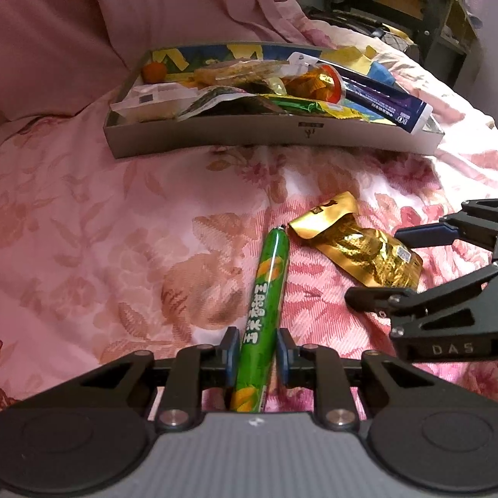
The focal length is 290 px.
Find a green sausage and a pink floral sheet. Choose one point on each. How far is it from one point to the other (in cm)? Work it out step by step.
Green sausage: at (258, 344), depth ≈ 14.4 cm
Pink floral sheet: at (84, 258), depth ≈ 16.9 cm
Offset in the image plane ≈ 12.8 cm
Depth offset = 16.9 − 14.4 = 2.5 cm
Total distance = √(offset in the image plane² + depth offset²) = √(12.8² + 2.5²) = 13.0 cm
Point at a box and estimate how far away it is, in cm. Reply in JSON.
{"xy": [128, 139], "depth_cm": 21.2}
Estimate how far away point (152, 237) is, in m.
0.18
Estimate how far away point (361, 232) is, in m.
0.20
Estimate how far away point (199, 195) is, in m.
0.21
